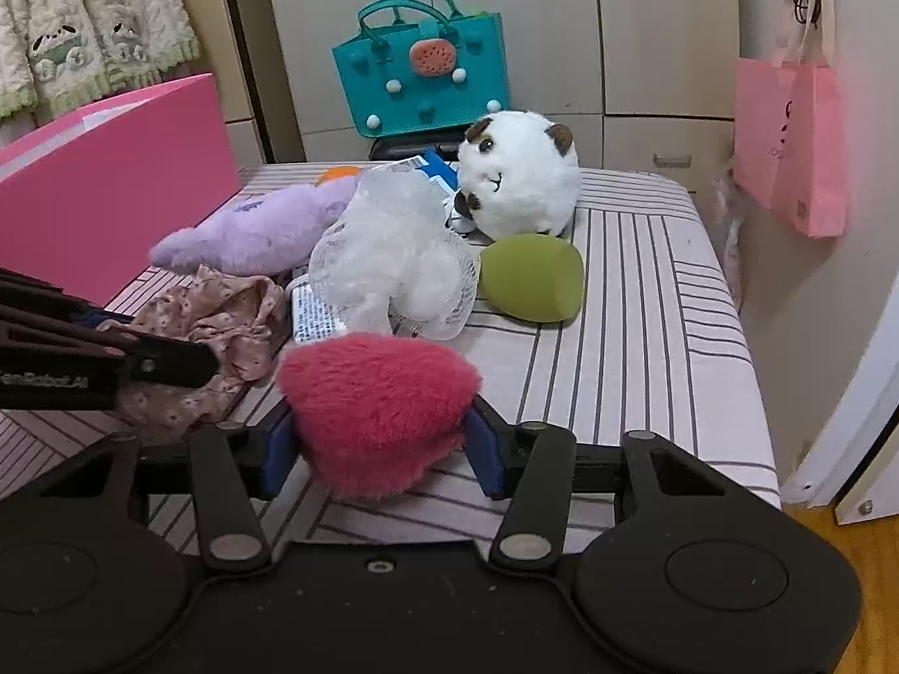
Between the hanging cardigan at (72, 11) and the striped table at (638, 314), the one closer to the camera is the striped table.
Looking through the camera, the pink puff at (378, 406) is about 0.13 m away.
The real width of the pink puff at (378, 406) is roughly 0.06 m.
